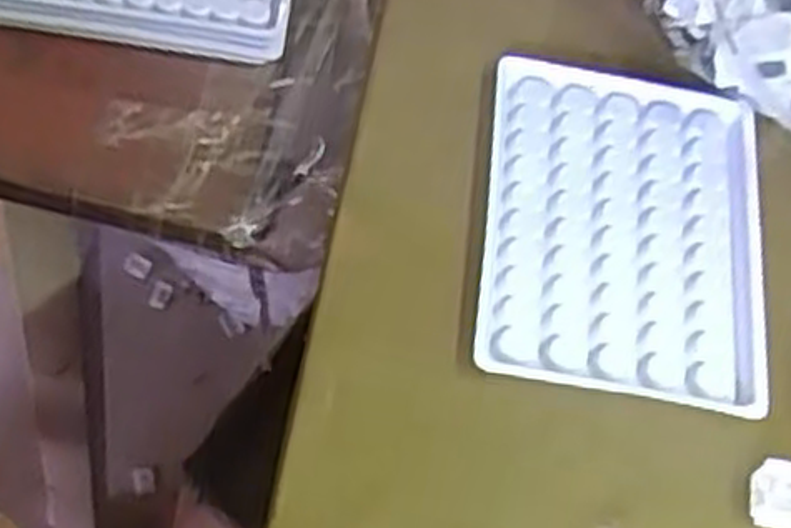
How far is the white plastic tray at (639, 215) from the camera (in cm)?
38.5
